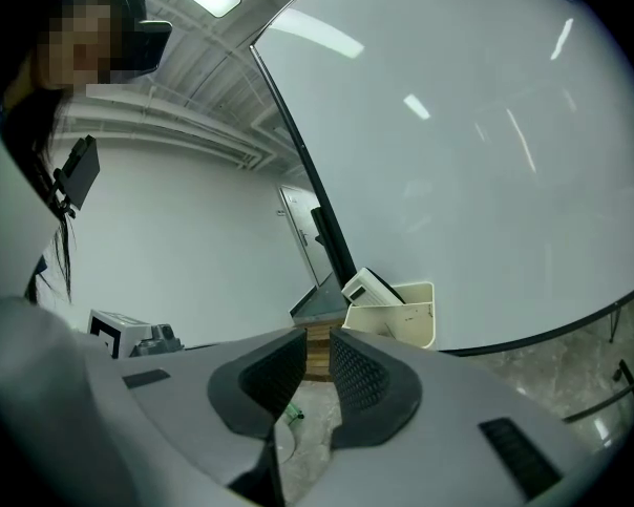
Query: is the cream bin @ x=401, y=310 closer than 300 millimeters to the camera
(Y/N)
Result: Y
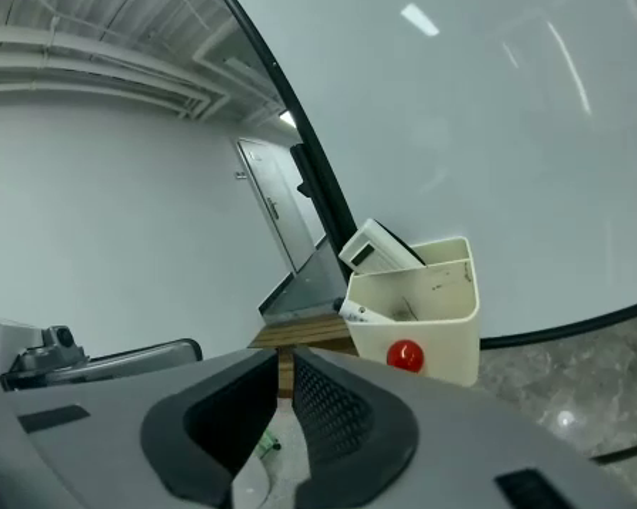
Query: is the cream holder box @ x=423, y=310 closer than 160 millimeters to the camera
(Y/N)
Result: N
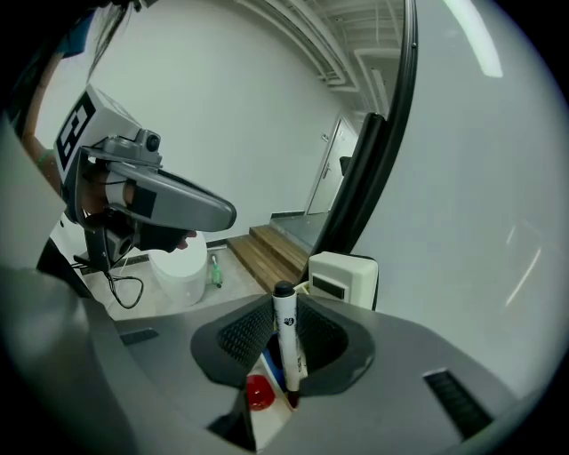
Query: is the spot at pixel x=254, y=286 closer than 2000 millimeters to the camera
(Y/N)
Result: Y
